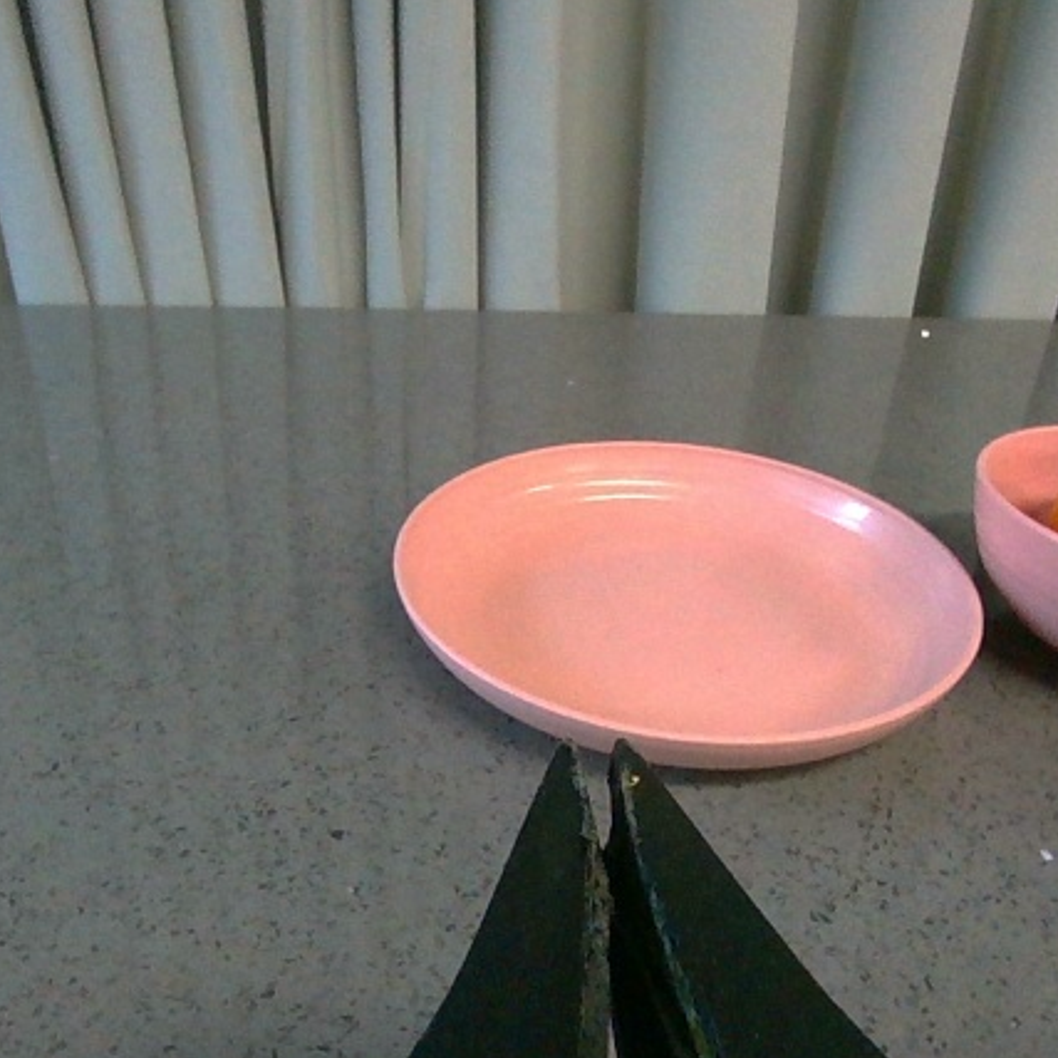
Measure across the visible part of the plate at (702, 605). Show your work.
Physical size ≈ 18.1 cm
Edges: (395, 563), (976, 646)
Size in pixels = √((976 − 395)² + (646 − 563)²) = 587 px
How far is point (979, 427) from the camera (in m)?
0.537
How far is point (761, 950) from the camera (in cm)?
7.0
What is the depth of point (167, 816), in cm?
26.4
